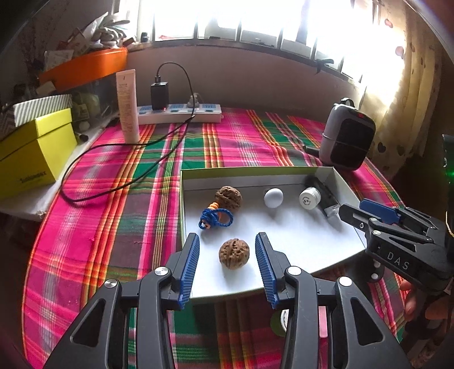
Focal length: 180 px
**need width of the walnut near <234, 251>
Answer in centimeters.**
2.8 cm

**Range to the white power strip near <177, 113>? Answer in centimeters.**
36.5 cm

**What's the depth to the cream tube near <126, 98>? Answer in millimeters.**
238 mm

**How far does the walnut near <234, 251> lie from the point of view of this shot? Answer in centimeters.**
15.0 cm

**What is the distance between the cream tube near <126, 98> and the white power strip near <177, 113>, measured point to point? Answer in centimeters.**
14.2 cm

